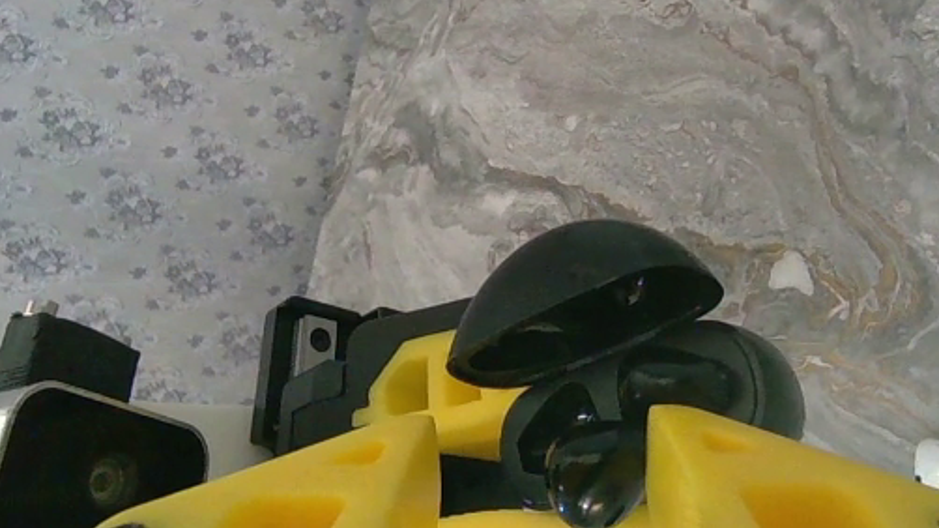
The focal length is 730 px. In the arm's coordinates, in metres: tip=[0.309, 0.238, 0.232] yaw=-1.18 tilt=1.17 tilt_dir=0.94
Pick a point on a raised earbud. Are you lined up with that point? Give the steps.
Raised earbud: pixel (597, 478)
Spot straight below the gripper: (607, 449)
Offset right in the picture ≈ -0.002 m
Offset up in the picture ≈ -0.004 m
Picture right, in the arm's axes = (cos(yaw), sin(yaw)) = (cos(-1.18), sin(-1.18)) = (0.381, -0.925)
Picture up, in the arm's axes = (-sin(yaw), cos(yaw)) = (0.925, 0.381)
Move = offset right * picture right + offset up * picture up = -0.002 * (0.381, -0.925) + (-0.004) * (0.925, 0.381) = (-0.004, 0.000) m
Target = tip + move = (0.309, 0.238) + (-0.004, 0.000) = (0.305, 0.238) m
Length of the move = sqrt((-0.004)^2 + 0.000^2) = 0.004 m
Lined up (within 0.02 m)? 0.004 < 0.02, so yes
